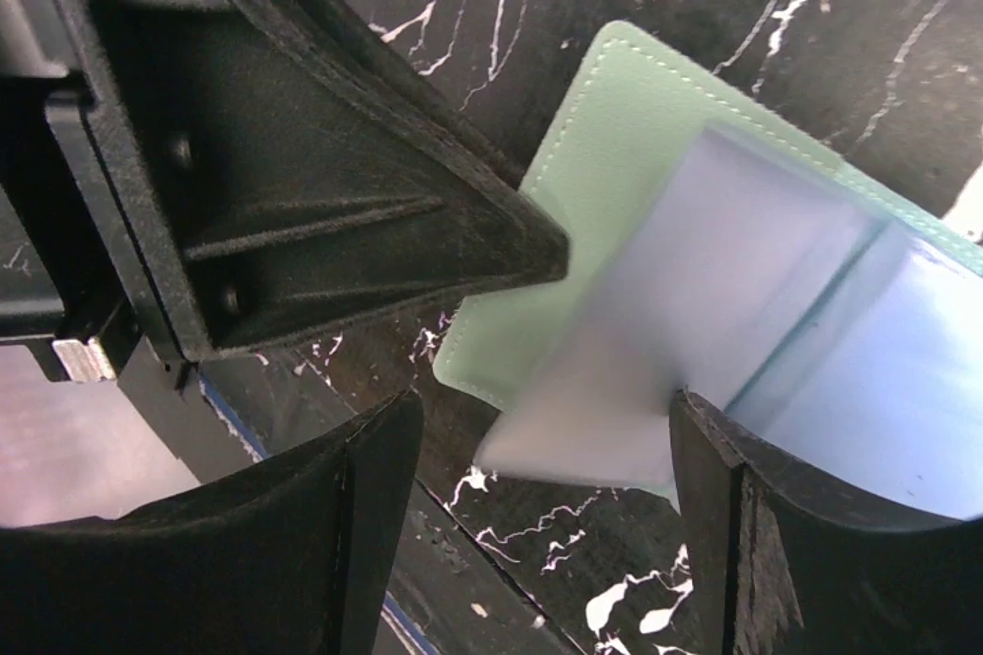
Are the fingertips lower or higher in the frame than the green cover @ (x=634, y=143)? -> lower
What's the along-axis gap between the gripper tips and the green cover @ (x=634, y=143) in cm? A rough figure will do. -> 4 centimetres
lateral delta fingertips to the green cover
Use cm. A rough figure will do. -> right by 2 centimetres
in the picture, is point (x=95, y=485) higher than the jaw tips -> no
